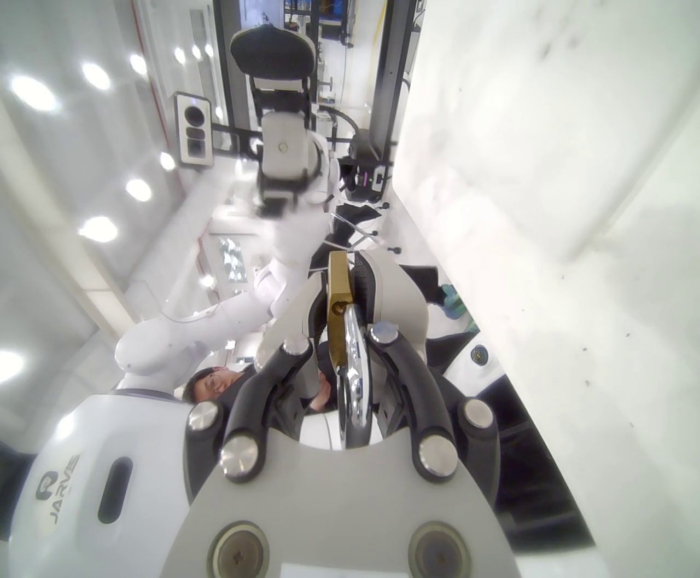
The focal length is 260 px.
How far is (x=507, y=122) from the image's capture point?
22.0cm

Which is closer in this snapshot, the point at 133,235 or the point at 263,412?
the point at 263,412

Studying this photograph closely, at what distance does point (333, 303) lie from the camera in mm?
98

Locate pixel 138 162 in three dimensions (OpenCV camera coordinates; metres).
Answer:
(-3.135, -1.742, 3.823)

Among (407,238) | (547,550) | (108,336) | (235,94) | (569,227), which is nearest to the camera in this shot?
(569,227)

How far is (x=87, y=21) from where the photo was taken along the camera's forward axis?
104.91 inches

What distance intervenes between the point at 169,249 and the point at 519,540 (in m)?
4.929

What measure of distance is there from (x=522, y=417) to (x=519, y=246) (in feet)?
1.873

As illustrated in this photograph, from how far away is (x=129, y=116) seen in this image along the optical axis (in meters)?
3.555

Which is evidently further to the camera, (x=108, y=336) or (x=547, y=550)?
(x=108, y=336)

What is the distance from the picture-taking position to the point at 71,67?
8.799 ft

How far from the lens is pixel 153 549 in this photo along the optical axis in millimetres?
257

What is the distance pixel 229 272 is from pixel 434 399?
5439mm

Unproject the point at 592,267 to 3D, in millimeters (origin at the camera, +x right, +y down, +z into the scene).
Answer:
(154, -7, 156)

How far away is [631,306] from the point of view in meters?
0.135

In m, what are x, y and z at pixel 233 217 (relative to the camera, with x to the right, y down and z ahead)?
(-2.070, -1.120, 4.841)

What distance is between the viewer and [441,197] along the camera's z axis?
342 mm

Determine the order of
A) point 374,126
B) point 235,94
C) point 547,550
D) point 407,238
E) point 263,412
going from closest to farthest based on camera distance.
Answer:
point 263,412 → point 547,550 → point 235,94 → point 374,126 → point 407,238

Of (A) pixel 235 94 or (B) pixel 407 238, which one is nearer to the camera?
(A) pixel 235 94

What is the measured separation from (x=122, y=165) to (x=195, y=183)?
4.110ft

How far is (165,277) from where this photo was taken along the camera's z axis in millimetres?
4010

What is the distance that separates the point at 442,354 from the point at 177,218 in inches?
189.30

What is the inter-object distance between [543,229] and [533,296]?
0.172ft
